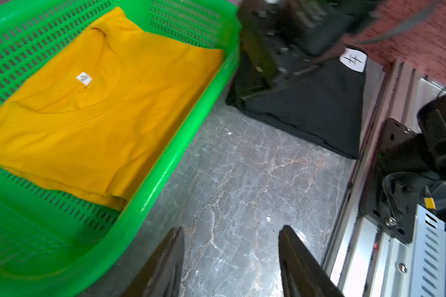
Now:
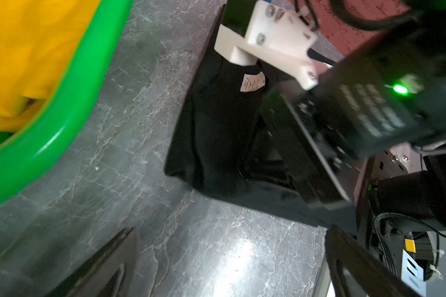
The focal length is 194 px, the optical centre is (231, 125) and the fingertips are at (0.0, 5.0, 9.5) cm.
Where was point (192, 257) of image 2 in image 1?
[236, 211]
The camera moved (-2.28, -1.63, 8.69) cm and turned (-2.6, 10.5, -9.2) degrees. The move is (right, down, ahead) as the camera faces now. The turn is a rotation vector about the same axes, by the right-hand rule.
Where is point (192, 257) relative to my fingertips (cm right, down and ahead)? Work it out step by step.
Match in image 1: (236, 211)
Lens distortion: small
Without the rotation = (236, 211) rotated by (2.6, -10.5, 9.2) degrees = (187, 199)
Disparity in y = 199 − 257 = -58 px
Pixels from centre = 199 − 125 = 74 px
Depth = (focal length × move down − pixels from centre × move ahead) ÷ disparity = (194 × (-1.63) − 74 × 8.69) ÷ (-58) = (-316.22 − 643.06) ÷ (-58) = -959.28 ÷ (-58) = 16.5 cm
Right of the camera ≈ -3.3 cm
Down from the camera ≈ 10.5 cm
Offset = (right, down, depth) − fingertips = (-3.3, 10.5, 16.5) − (0.0, 5.0, 9.5) = (-3.3, 5.5, 7.0) cm
Is that point where the fingertips would close? no
